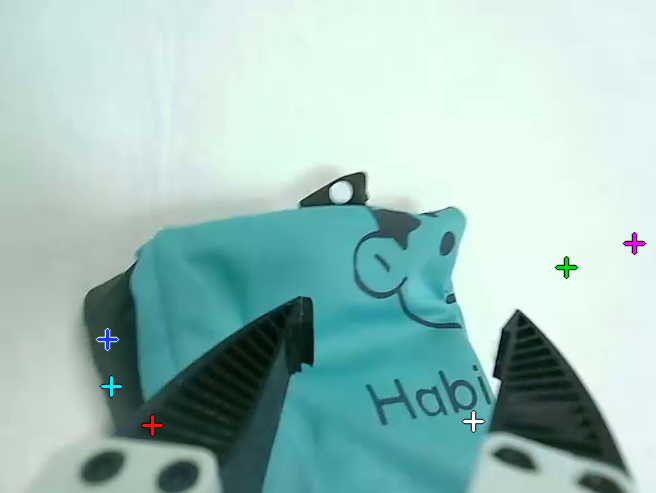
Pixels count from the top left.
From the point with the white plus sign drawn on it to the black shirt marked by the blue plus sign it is sixteen centimetres.
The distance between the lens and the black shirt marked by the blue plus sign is twenty centimetres.
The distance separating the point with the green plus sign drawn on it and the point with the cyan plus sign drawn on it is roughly twenty-four centimetres.
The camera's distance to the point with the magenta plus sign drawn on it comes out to twenty-six centimetres.
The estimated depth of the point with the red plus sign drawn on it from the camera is eight centimetres.
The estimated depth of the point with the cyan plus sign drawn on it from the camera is twenty-one centimetres.
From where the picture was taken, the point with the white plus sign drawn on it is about twenty-one centimetres away.
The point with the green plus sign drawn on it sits twenty-six centimetres from the camera.
